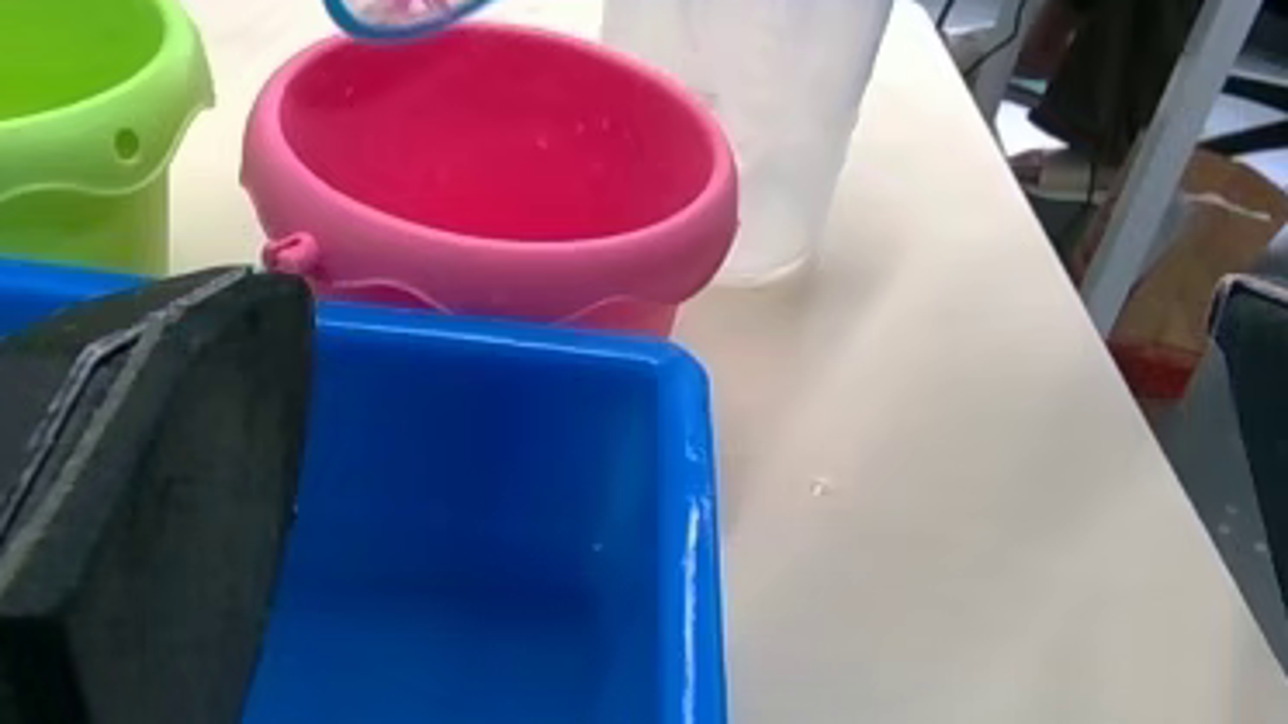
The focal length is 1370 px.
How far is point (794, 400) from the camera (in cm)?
41.9
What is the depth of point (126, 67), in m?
0.357
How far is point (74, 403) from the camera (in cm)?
6.7
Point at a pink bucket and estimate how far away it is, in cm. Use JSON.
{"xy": [521, 174], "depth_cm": 38.7}
